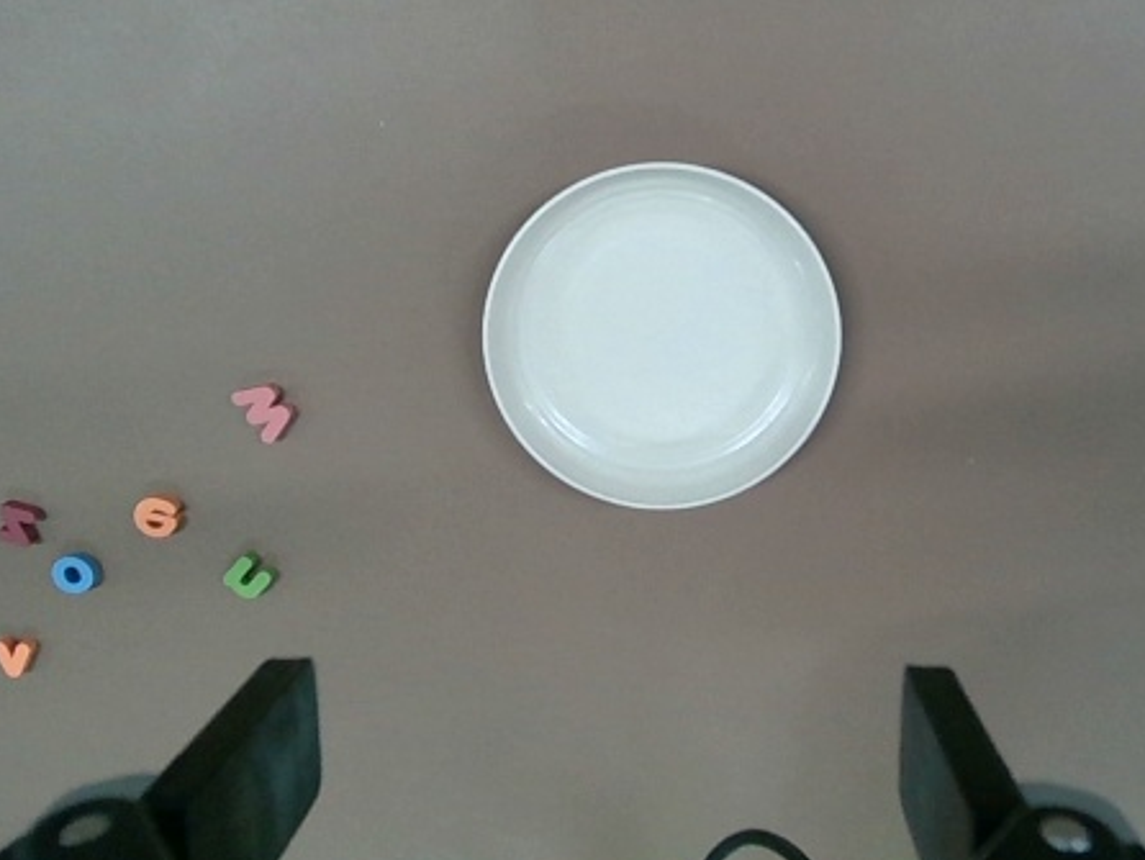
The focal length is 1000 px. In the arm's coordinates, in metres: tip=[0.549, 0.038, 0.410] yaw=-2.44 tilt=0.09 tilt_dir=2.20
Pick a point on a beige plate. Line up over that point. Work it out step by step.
Beige plate: at (663, 335)
Spot straight below the gripper: (662, 283)
Offset right in the picture ≈ 0.001 m
Offset up in the picture ≈ -0.030 m
Picture right, in the arm's axes = (cos(yaw), sin(yaw)) = (cos(-2.44), sin(-2.44)) = (-0.764, -0.645)
Picture up, in the arm's axes = (-sin(yaw), cos(yaw)) = (0.645, -0.764)
Move = offset right × picture right + offset up × picture up = 0.001 × (-0.764, -0.645) + (-0.030) × (0.645, -0.764) = (-0.020, 0.022) m
New position = tip + move = (0.549, 0.038) + (-0.020, 0.022) = (0.529, 0.060) m
Distance to move = √((-0.020)² + 0.022²) = 0.030 m
Lined up before the move (within 0.02 m)? 0.030 ≥ 0.02, so no
